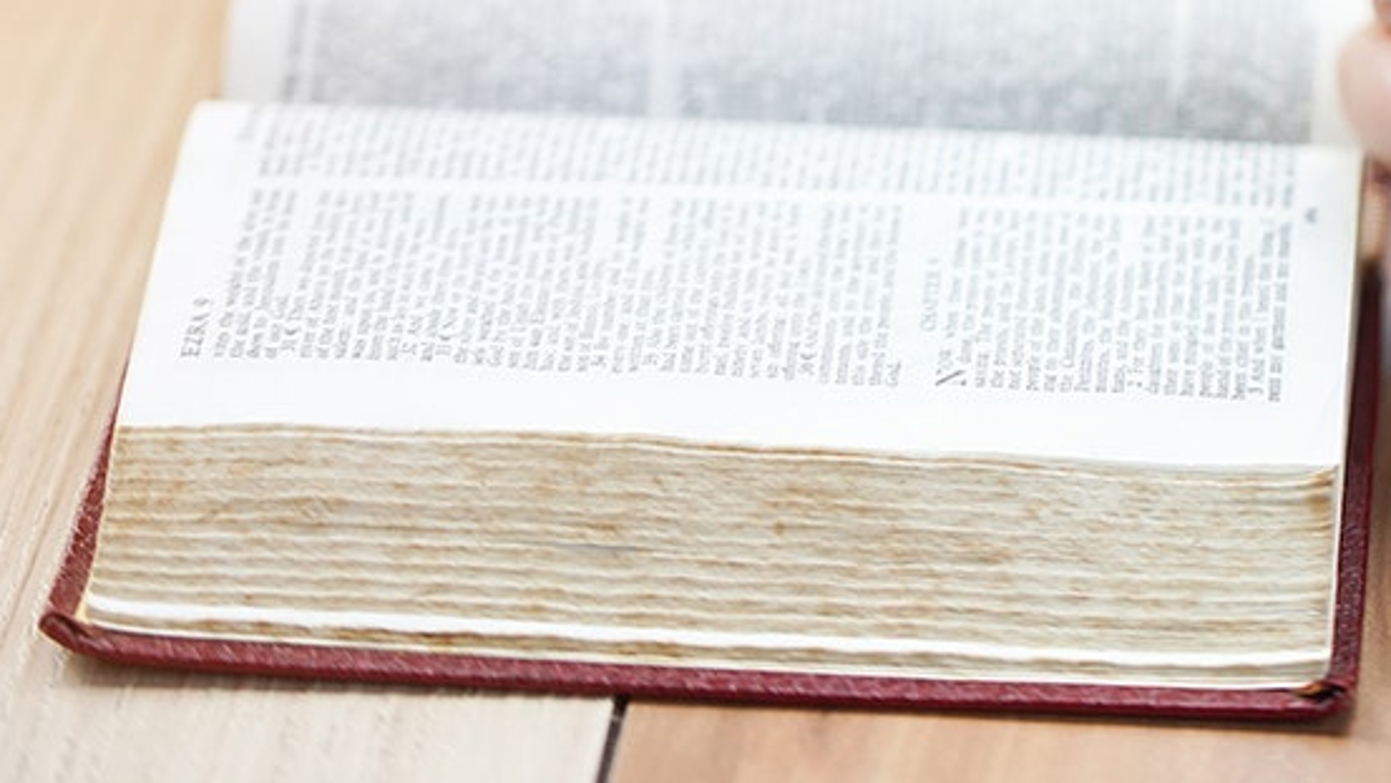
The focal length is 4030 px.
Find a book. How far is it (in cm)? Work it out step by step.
Pixel: (768, 258)
Edges: (142, 313), (1364, 205)
Span in pixels = sqrt((1364 - 142)^2 + (313 - 205)^2) = 1227 px
Real span: about 17.5 cm
Distance = focal length * real span / span in pixels = 4030 * 17.5 / 1227 = 57.5 cm
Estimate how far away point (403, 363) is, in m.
0.56
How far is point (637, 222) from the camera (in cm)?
57.9
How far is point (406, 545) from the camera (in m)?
0.55
